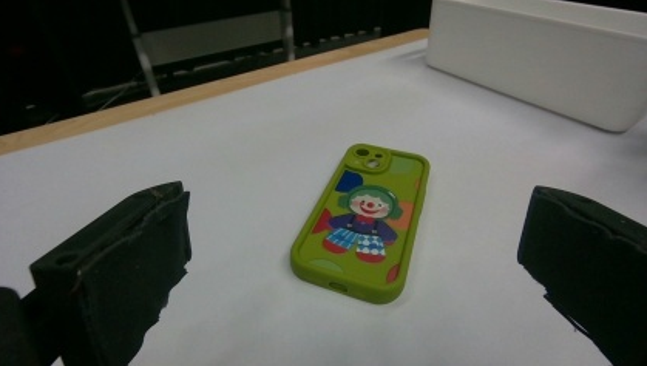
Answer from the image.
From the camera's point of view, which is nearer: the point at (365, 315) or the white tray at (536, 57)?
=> The point at (365, 315).
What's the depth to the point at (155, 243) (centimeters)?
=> 7.5cm.
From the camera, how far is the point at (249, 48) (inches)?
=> 85.6in.
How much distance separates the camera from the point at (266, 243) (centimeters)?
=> 24.0cm.
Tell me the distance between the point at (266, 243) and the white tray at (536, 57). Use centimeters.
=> 35.8cm.
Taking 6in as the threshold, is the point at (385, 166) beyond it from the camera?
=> Yes.
